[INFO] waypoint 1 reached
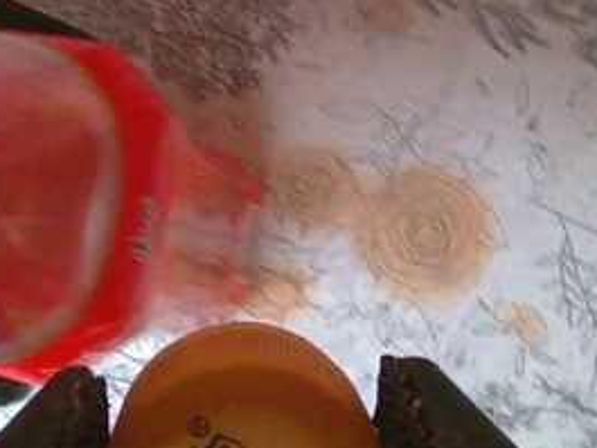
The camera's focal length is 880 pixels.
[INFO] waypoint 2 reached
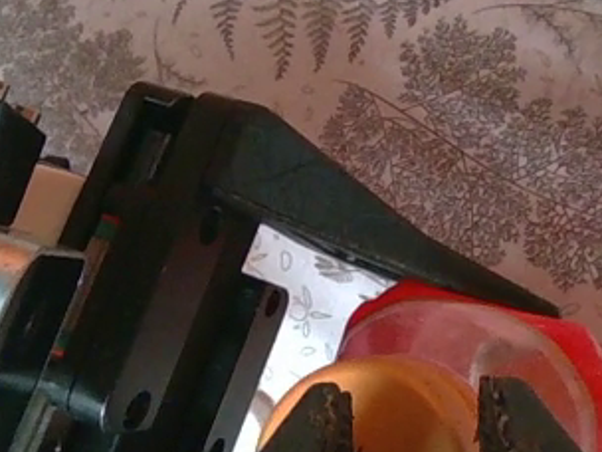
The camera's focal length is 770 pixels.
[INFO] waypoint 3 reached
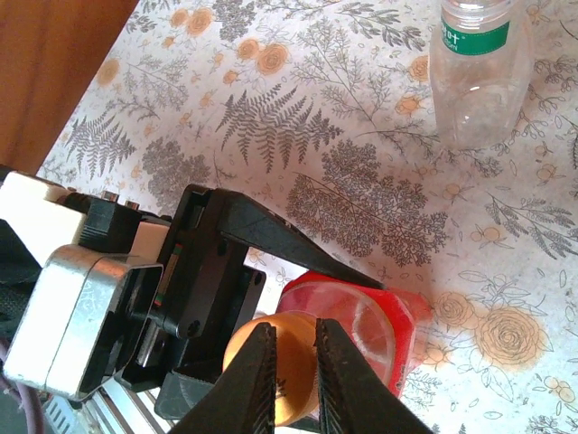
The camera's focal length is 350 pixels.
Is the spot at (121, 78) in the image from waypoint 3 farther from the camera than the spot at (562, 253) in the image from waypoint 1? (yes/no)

Yes

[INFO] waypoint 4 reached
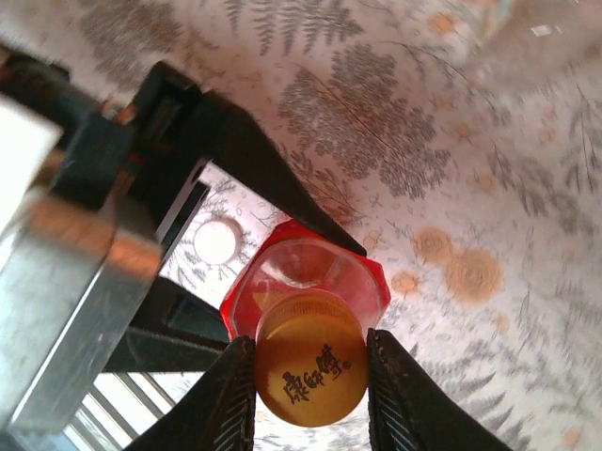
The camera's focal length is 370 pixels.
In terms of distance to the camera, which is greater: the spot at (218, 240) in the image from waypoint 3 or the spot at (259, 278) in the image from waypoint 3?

The spot at (259, 278) in the image from waypoint 3

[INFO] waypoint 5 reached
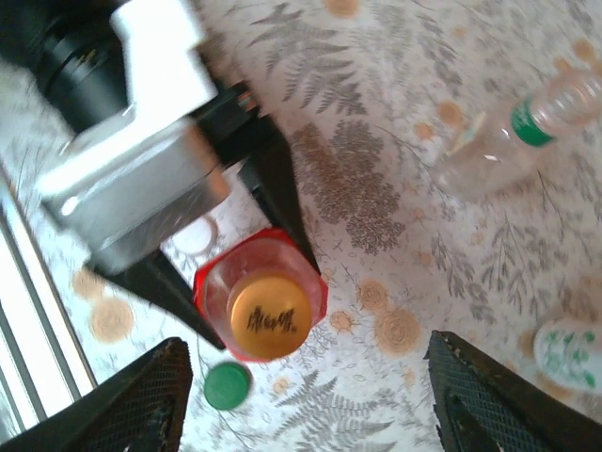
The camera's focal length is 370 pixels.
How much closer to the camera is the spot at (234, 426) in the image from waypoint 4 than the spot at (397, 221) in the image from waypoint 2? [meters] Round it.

0.08 m

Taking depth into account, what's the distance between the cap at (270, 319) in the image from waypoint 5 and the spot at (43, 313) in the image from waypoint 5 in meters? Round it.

Approximately 0.30 m

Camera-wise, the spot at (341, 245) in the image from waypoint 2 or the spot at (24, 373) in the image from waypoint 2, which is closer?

The spot at (24, 373) in the image from waypoint 2

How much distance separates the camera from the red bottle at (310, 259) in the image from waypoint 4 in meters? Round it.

Approximately 0.14 m

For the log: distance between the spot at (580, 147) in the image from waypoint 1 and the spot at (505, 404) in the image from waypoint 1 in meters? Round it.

Approximately 0.09 m

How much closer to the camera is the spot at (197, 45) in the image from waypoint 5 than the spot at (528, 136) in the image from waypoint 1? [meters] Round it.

0.21 m

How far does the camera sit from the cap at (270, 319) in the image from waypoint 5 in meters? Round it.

Approximately 0.13 m

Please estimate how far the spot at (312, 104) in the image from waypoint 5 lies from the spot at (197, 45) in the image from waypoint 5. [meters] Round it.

Approximately 0.30 m

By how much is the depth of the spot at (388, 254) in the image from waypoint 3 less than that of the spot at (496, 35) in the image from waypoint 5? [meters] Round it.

0.12 m

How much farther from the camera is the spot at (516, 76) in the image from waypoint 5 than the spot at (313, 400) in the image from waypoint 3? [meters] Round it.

0.32 m

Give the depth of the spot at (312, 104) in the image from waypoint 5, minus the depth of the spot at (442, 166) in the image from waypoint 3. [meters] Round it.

0.08 m

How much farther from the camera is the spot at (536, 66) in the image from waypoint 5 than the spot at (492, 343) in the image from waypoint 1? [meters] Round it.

0.13 m

